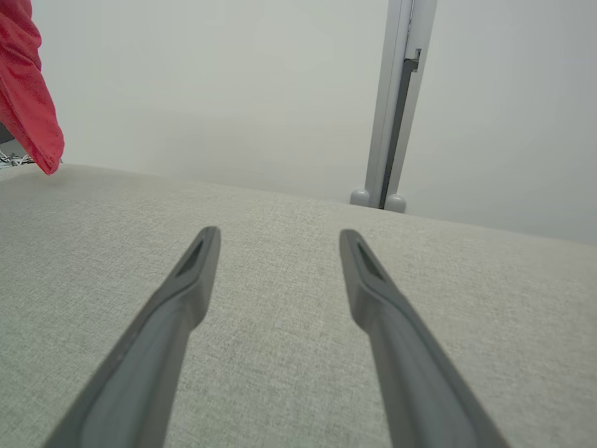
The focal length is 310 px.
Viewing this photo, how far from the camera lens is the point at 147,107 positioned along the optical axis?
2.292 ft

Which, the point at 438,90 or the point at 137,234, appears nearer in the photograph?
the point at 137,234

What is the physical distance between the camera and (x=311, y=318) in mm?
204

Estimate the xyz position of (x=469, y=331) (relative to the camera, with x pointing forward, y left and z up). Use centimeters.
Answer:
(19.9, -10.9, -6.9)

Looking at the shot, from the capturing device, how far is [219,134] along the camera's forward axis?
670 millimetres

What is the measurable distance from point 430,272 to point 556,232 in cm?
46.2

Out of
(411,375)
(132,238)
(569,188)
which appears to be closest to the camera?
(411,375)

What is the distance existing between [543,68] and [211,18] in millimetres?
551

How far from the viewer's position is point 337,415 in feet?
0.504

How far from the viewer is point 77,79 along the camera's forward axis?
72.2 cm

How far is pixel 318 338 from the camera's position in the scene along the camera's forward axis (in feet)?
0.628

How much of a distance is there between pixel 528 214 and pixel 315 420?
22.55 inches

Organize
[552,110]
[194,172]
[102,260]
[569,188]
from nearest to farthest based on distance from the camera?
1. [102,260]
2. [552,110]
3. [569,188]
4. [194,172]

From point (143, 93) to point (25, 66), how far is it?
389 mm

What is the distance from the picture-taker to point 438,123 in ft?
1.714

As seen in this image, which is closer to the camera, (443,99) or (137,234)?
(137,234)

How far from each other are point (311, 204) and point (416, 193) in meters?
0.322

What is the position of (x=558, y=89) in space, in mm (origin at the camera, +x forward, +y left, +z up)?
(443, -379, 195)

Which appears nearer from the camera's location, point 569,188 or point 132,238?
point 132,238

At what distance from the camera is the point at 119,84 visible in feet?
2.264

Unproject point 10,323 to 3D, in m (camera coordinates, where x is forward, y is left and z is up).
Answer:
(0.194, 0.198, -0.069)

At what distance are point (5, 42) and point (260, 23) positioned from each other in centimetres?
37.6

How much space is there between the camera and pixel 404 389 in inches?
2.48
